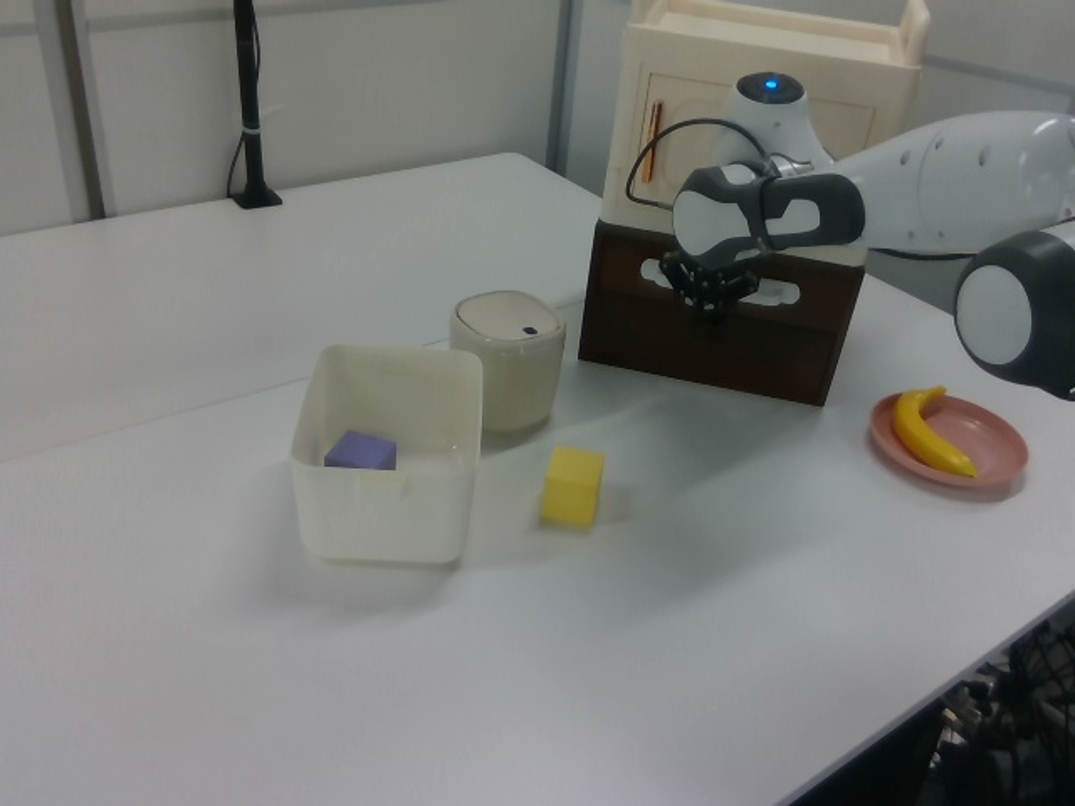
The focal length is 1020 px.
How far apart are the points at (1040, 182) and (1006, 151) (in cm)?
3.4
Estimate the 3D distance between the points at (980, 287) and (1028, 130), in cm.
13.2
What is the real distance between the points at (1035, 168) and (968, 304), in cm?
11.0
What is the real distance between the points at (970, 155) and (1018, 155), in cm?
4.1
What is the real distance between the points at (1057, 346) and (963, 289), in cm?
8.4
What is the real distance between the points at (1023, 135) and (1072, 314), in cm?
15.6
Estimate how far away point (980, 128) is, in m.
0.76
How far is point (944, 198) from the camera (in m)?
0.78
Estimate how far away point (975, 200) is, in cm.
75.1
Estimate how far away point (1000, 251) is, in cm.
68.2
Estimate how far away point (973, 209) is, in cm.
75.5
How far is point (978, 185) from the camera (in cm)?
74.5
